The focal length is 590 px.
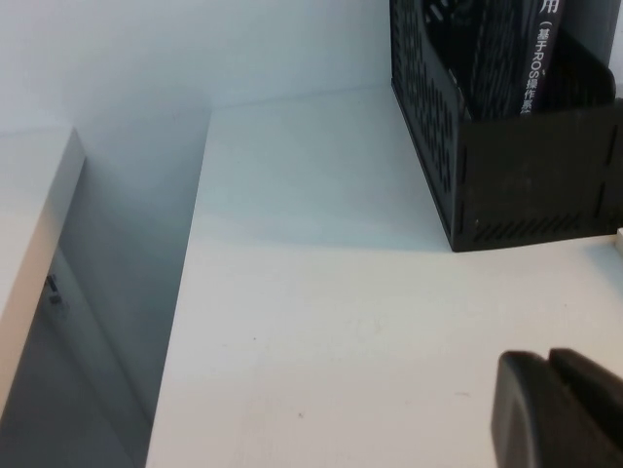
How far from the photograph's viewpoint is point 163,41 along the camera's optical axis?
0.498m

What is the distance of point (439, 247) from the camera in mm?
362

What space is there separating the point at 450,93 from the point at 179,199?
1.123ft

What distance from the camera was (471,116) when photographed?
0.430 metres

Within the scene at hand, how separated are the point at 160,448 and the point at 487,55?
312 mm

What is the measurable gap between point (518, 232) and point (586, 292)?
5.1 centimetres

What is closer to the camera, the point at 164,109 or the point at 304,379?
the point at 304,379

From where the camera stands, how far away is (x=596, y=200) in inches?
13.33

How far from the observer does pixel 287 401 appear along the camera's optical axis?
0.289 metres

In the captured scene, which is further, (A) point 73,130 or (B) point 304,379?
(A) point 73,130

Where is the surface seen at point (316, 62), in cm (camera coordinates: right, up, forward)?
(0.8, 15.6, 51.5)

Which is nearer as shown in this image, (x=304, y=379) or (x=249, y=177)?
(x=304, y=379)

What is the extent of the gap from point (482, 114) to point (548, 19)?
0.110 m

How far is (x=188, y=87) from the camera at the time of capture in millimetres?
522

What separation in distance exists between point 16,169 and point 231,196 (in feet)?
0.646

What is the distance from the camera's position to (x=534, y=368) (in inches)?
3.93

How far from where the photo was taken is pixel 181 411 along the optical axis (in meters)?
0.292

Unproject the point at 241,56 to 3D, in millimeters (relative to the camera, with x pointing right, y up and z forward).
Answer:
(-57, 160, 509)

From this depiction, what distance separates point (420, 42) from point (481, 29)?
5.1cm

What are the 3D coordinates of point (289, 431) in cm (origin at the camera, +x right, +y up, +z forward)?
(-0.9, -8.9, 27.6)

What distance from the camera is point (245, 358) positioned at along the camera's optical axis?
0.312 m
